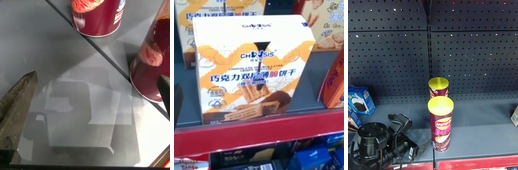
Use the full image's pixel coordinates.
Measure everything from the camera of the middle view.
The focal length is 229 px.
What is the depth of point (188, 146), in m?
0.309
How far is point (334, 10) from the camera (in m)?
0.382
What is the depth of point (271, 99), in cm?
29.2
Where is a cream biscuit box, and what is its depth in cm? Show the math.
Position in the image: (245, 66)
Endpoints: (196, 71), (305, 63)
Apparent span = √((305 - 196)² + (71 - 63)²) = 109 px
Real span ≈ 11.8 cm
Distance = focal length · real span / apparent span = 229 · 11.8 / 109 = 24.8 cm
